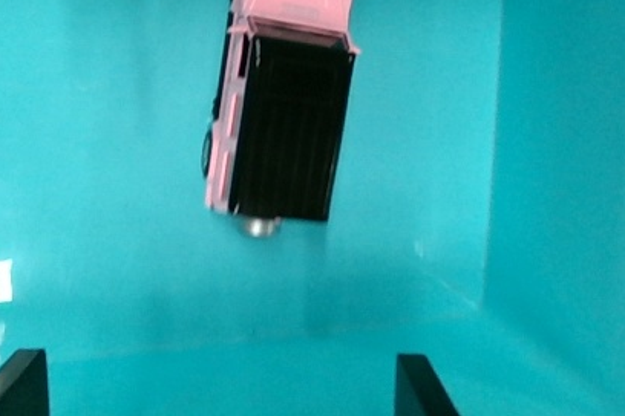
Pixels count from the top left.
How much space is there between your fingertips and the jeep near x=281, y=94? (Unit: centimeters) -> ~11.1 cm
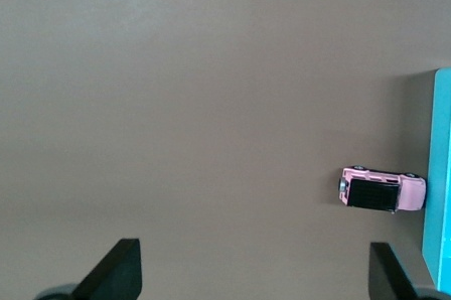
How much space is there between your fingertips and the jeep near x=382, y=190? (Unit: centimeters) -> ~42.1 cm
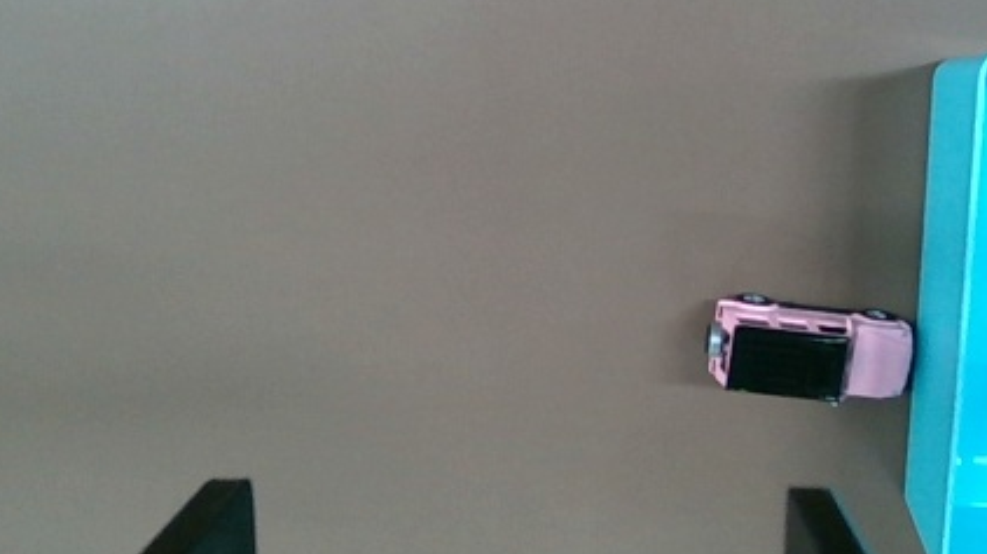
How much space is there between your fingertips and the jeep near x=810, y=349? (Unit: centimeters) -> ~40.7 cm
